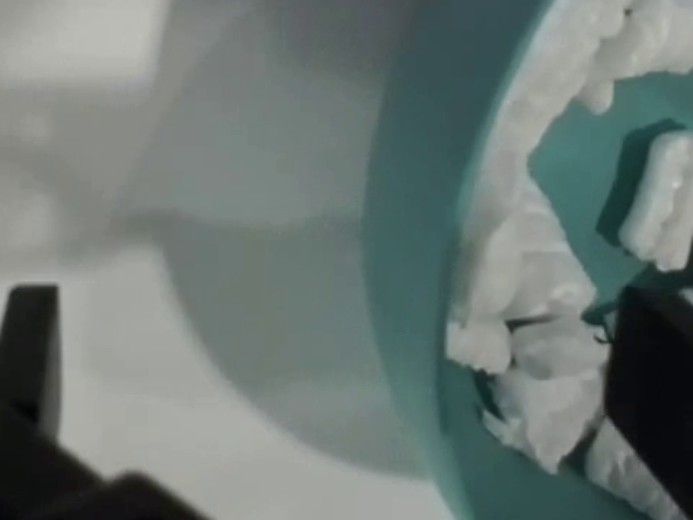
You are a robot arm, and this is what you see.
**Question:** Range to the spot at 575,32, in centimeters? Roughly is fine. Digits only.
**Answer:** 22

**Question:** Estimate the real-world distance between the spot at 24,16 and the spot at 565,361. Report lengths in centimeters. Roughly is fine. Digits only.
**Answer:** 14

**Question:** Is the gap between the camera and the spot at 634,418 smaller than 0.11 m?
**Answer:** no

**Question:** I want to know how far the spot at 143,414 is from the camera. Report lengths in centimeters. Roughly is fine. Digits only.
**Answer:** 23

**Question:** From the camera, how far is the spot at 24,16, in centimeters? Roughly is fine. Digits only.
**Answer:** 18

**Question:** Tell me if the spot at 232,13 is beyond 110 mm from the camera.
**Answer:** yes

